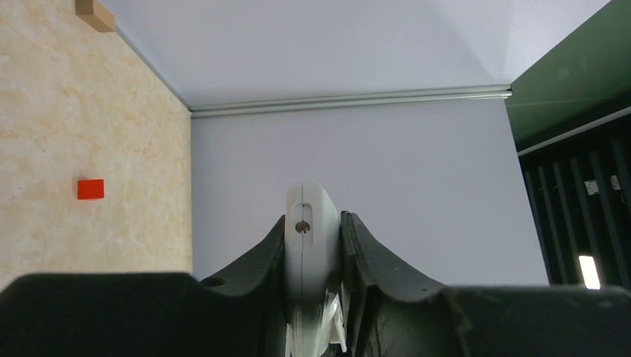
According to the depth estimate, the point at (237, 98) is 0.898 m from the camera.
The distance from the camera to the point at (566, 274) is 2.107 m.
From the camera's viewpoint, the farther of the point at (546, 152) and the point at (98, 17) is the point at (546, 152).
